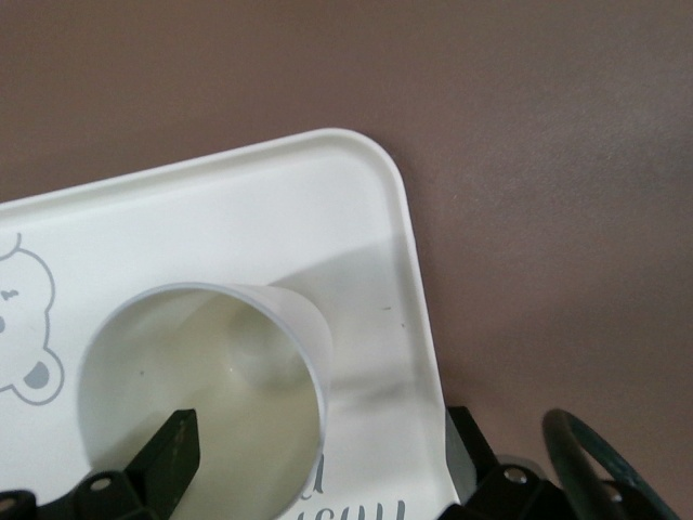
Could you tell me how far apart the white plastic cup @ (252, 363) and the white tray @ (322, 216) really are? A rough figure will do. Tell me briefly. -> Around 78mm, point to point.
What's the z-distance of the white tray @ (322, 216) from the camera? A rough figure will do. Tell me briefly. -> About 197mm.
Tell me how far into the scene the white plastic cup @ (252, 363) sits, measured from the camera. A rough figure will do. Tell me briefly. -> I'd say 201mm.
